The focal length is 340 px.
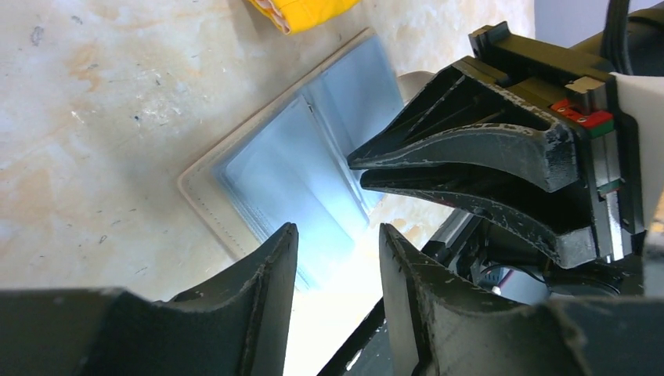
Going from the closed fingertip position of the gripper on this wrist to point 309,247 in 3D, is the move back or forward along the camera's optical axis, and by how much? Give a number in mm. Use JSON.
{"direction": "forward", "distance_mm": 52}

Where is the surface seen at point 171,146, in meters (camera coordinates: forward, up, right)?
(0.142, 0.018, -0.070)

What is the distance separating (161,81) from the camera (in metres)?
0.136

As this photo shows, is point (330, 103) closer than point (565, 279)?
Yes

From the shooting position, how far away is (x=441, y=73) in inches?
7.26

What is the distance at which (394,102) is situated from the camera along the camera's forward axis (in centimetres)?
24.8

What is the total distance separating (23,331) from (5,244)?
4.32 inches

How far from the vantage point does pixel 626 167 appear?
0.107 meters

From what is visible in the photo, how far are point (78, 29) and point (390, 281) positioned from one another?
0.138m

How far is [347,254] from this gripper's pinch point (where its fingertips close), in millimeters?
80

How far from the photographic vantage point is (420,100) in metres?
0.192

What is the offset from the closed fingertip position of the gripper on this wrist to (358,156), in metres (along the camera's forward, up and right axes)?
(0.052, 0.038, 0.012)

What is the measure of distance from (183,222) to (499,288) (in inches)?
16.05

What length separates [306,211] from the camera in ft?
0.648

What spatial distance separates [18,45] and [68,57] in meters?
0.012

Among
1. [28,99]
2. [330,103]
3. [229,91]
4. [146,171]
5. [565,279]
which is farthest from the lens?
[565,279]

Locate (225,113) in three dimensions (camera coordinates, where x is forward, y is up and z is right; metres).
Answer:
(0.157, 0.034, -0.052)

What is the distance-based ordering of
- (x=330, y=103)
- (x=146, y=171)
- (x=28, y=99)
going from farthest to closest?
(x=330, y=103) > (x=146, y=171) > (x=28, y=99)

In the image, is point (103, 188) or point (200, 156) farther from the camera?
point (200, 156)

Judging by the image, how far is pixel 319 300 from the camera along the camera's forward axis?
0.705 feet

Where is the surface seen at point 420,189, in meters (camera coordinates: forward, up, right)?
(0.179, -0.001, 0.044)

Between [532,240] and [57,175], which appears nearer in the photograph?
[57,175]

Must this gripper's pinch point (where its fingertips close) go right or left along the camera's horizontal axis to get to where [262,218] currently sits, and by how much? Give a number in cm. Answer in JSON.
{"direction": "left", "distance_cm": 3.9}

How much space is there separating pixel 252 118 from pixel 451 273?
121 mm

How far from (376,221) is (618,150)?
160mm

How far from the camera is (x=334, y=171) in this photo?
0.692 feet

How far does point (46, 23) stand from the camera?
0.110 m
